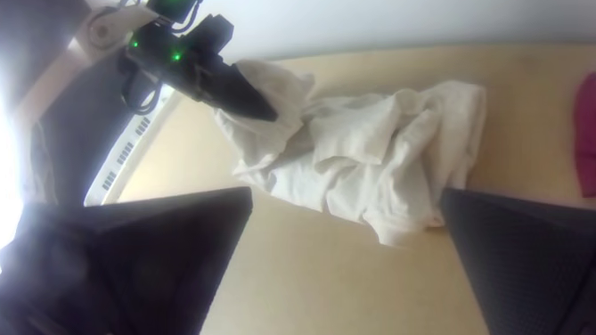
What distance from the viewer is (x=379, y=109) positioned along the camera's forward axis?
0.36 metres

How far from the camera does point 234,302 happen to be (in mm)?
407

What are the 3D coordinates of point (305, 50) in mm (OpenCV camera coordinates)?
(14, -321, 802)

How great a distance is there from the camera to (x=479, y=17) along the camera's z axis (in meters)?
0.46

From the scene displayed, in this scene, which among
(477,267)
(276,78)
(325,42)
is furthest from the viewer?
(325,42)

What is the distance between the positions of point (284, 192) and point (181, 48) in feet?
0.80

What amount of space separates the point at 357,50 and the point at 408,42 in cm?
14.1

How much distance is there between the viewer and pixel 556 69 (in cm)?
30.7

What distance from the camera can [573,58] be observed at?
0.967 ft

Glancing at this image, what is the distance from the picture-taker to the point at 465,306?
0.835 ft

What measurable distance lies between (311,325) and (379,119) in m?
0.27

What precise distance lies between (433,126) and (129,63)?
37.7 cm

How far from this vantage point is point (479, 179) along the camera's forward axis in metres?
0.31

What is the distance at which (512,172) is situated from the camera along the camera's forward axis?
0.29 meters

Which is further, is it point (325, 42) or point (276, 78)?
point (325, 42)

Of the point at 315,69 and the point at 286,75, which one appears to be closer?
the point at 286,75

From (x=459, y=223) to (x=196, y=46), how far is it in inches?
13.50

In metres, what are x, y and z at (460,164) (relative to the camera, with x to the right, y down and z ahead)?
(0.195, 0.001, 0.335)

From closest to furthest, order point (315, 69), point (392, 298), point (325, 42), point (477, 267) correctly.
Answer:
point (477, 267)
point (392, 298)
point (315, 69)
point (325, 42)

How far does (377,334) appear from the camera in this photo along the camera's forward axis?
0.952 ft

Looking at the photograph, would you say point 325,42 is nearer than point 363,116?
No

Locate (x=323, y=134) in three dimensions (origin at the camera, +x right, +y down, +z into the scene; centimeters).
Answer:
(3.3, -4.1, 38.8)

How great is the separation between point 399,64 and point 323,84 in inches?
5.93
